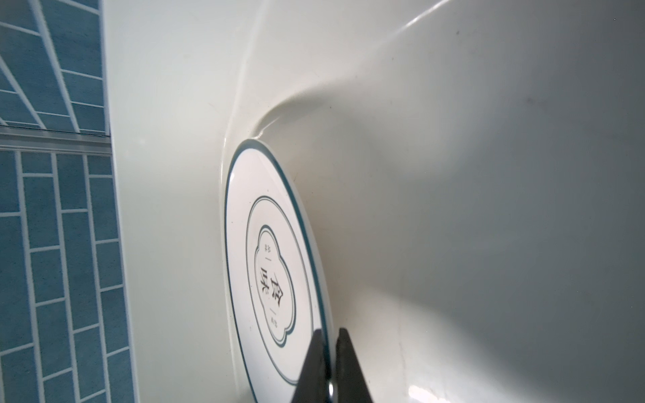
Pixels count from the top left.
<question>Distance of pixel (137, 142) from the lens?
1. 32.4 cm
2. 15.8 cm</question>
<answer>2.</answer>
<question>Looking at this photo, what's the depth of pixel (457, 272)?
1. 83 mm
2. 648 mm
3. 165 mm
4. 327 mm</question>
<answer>1.</answer>
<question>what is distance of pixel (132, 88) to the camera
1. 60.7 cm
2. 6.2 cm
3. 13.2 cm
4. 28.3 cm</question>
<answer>3.</answer>
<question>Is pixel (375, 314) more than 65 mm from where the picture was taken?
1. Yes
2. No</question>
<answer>1.</answer>
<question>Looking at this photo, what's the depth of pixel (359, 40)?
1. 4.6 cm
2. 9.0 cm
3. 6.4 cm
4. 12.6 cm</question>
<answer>2.</answer>
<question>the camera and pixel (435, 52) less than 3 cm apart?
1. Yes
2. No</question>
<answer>2.</answer>
